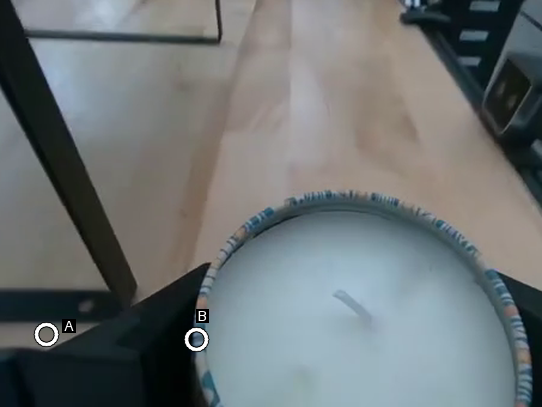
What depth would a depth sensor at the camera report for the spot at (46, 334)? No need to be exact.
The depth is 16 centimeters.

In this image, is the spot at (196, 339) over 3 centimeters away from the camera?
Yes.

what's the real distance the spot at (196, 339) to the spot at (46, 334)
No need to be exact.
About 12 centimeters apart.

